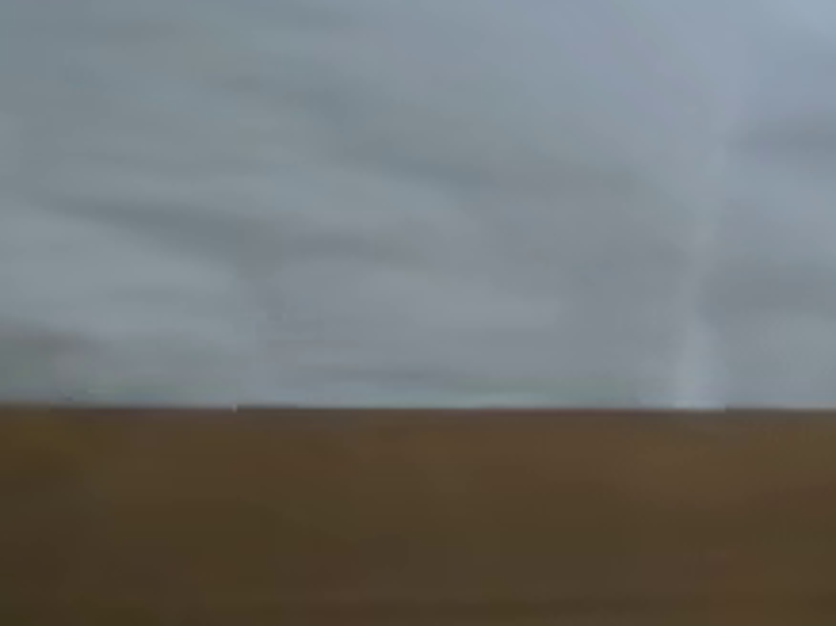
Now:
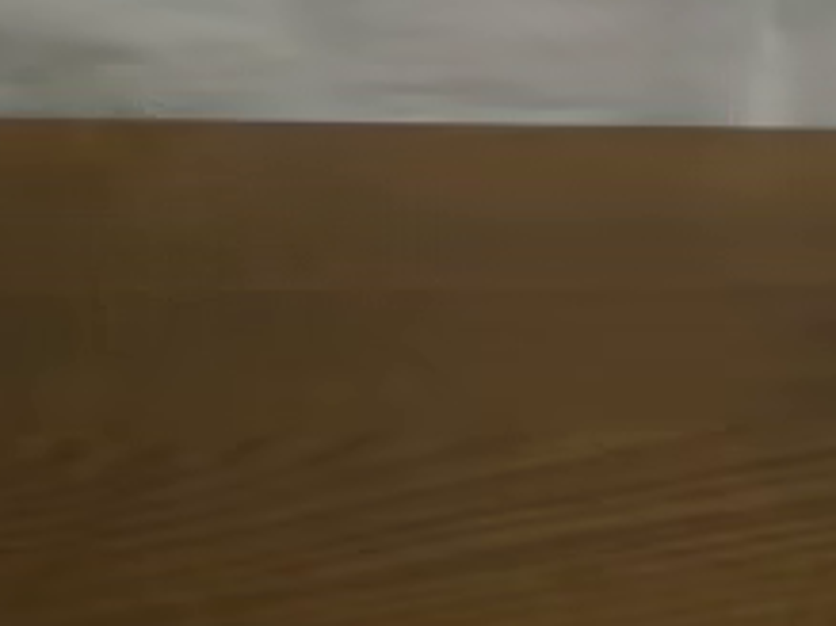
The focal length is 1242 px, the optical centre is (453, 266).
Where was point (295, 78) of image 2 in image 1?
[244, 367]
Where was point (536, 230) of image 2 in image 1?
[471, 533]
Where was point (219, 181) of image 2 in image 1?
[166, 479]
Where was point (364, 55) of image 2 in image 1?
[310, 346]
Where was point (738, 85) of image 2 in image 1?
[667, 372]
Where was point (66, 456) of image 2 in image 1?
out of view
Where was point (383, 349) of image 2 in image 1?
out of view
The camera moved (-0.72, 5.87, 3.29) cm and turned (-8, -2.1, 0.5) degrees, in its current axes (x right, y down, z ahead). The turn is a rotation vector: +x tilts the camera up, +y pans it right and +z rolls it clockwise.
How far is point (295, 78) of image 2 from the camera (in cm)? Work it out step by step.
In image 1: (244, 367)
Lens distortion: small
With the camera's turn undone = (244, 367) rotated by (8, 2.1, -0.5) degrees = (291, 195)
Disparity in y = 195 - 78 = 117 px
Pixels from centre = 195 - 266 = -71 px
Depth = (focal length * move down - pixels from centre * move ahead) / disparity = (1242 * 5.87 - (-71) * 3.29) / 117 = (7290.54 - (-233.59)) / 117 = 7524.13 / 117 = 64.3 cm
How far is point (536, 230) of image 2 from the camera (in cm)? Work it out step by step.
In image 1: (471, 533)
Lens distortion: small
With the camera's turn undone = (471, 533) rotated by (8, 2.1, -0.5) degrees = (517, 356)
Disparity in y = 356 - 230 = 126 px
Pixels from centre = 356 - 266 = 90 px
Depth = (focal length * move down - pixels from centre * move ahead) / disparity = (1242 * 5.87 - 90 * 3.29) / 126 = (7290.54 - 296.1) / 126 = 6994.44 / 126 = 55.5 cm
